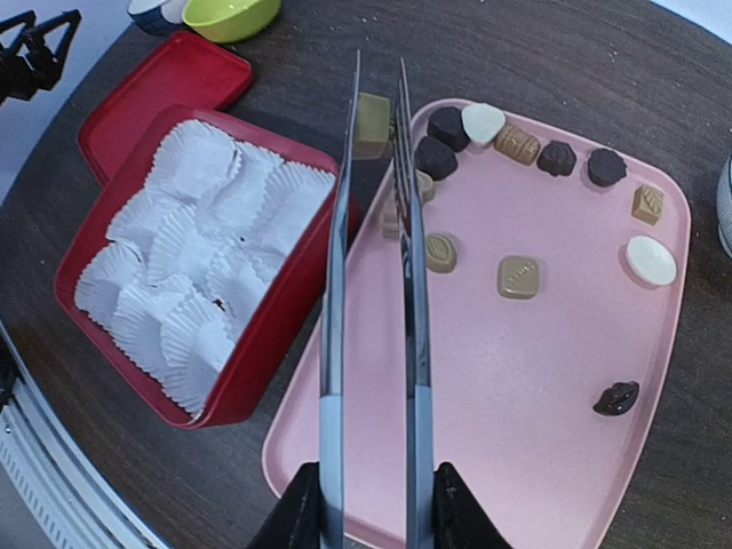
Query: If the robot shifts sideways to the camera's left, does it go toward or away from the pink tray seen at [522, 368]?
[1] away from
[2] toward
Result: 1
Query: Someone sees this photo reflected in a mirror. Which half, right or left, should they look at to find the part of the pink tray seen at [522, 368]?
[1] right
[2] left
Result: 2
